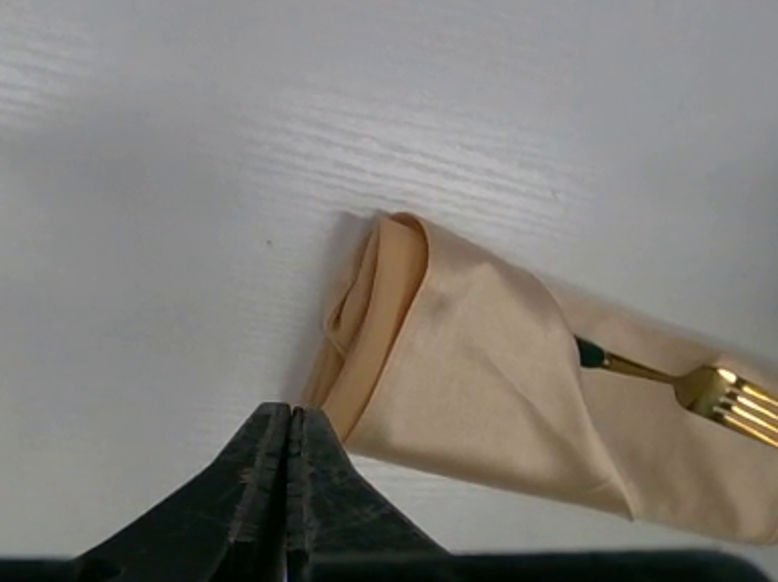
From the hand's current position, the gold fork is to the right.
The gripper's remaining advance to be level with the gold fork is 11.6 centimeters.
